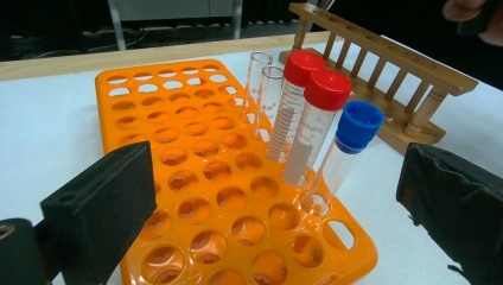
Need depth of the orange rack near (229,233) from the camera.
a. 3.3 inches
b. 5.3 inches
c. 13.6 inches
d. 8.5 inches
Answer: b
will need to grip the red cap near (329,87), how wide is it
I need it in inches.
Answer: 0.8 inches
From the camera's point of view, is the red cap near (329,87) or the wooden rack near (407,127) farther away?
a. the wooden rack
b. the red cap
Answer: a
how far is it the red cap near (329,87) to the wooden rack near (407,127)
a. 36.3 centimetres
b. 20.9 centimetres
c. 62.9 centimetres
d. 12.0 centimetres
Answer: b
